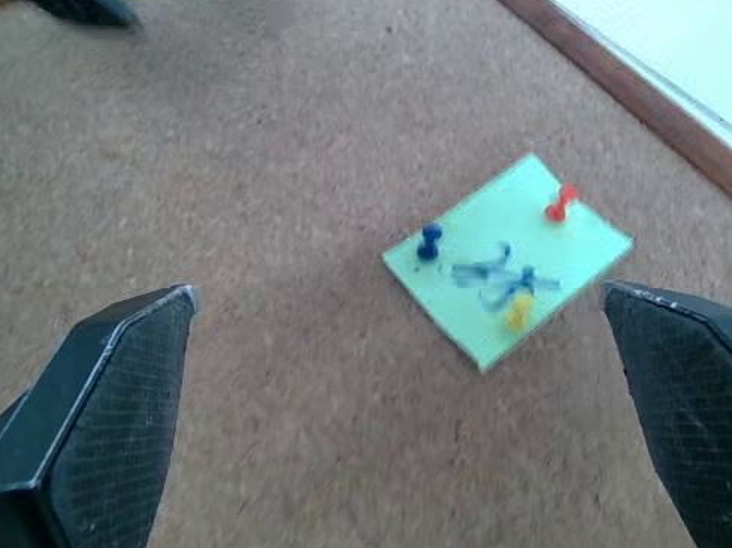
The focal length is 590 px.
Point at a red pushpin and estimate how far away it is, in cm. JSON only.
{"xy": [556, 212], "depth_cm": 21.3}
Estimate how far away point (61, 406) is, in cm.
6.3
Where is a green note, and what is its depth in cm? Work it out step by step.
Position in the image: (575, 250)
Opposite edges: (465, 200), (557, 310)
Apparent size = sqrt((557 - 465)^2 + (310 - 200)^2) = 143 px
True size ≈ 5.2 cm
Distance from the camera = focal length * true size / apparent size = 590 * 5.2 / 143 = 21.5 cm
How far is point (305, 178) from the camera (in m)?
0.228
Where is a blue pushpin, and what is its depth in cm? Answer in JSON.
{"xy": [432, 233], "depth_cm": 20.4}
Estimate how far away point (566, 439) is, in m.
0.174
